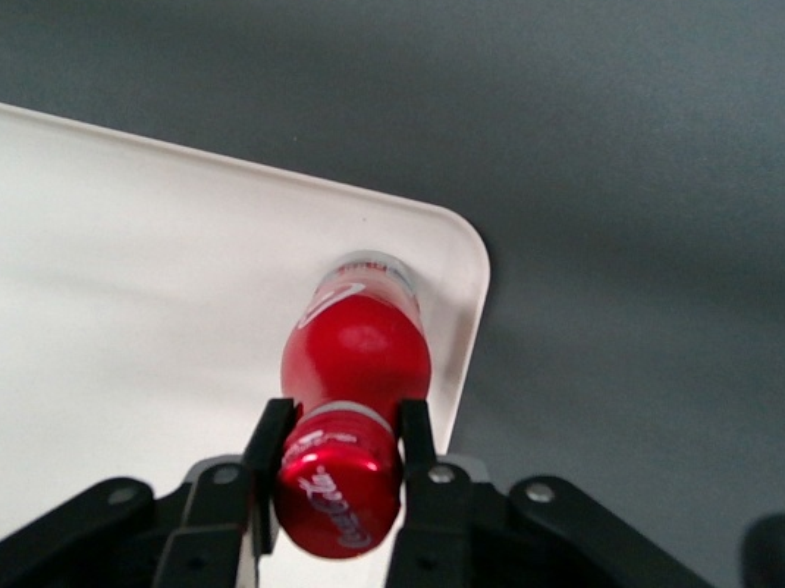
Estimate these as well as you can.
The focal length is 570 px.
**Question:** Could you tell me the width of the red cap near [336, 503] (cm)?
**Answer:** 2.5cm

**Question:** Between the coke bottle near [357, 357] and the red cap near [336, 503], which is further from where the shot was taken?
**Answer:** the coke bottle

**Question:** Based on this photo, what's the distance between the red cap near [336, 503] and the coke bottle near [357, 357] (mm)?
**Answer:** 50mm

